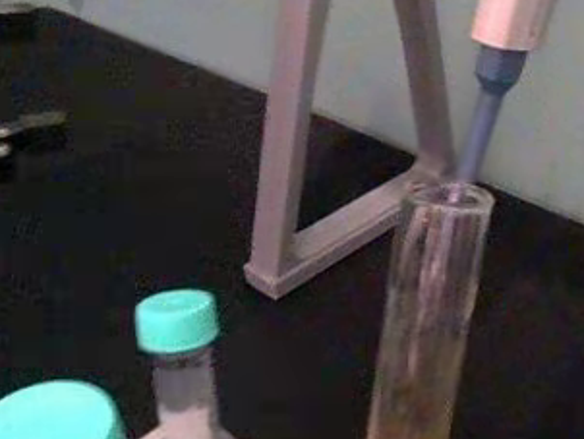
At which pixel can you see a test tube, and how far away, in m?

(412,362), 0.155 m

